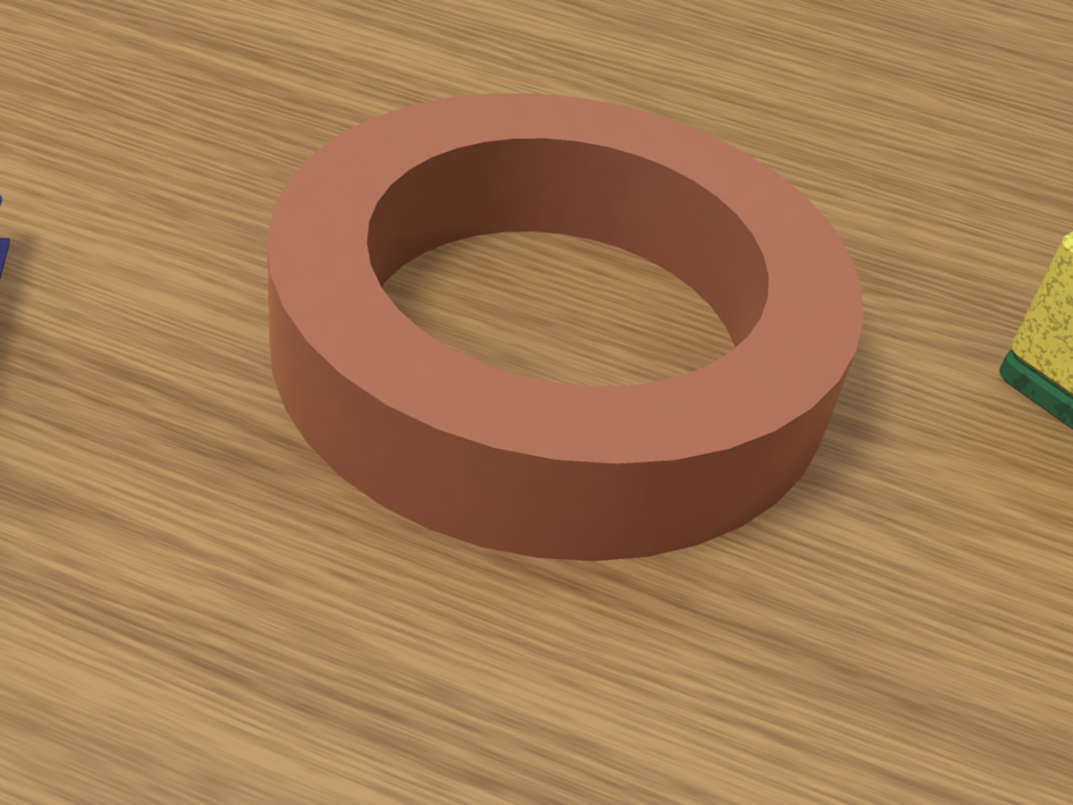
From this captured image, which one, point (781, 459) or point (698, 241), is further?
point (698, 241)

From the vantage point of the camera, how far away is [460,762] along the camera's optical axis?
0.194 m

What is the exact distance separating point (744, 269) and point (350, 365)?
89 mm

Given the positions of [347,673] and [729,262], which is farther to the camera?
[729,262]

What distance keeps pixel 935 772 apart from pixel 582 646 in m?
0.057

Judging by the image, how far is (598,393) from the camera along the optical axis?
22.0 cm

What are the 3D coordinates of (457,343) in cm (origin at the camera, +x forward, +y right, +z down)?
(26.2, -1.6, -1.2)

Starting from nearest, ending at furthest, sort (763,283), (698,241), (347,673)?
(347,673), (763,283), (698,241)

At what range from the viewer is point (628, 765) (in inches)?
7.74

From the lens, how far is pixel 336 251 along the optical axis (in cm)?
23.9

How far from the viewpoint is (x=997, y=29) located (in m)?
0.396

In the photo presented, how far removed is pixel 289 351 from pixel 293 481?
2.3cm

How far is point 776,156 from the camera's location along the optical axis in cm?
32.7

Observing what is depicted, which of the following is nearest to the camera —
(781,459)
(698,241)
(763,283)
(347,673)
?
(347,673)

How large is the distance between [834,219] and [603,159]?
0.213 feet

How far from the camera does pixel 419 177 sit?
0.265m

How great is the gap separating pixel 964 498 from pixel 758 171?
0.262ft

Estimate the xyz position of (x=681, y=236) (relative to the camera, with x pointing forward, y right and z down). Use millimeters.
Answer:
(280, 31, -35)

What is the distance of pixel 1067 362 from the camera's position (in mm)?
259

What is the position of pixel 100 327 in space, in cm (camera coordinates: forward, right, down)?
(25.2, -8.3, -1.4)

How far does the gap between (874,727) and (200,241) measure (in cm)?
16.4

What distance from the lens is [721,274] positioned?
27.4cm
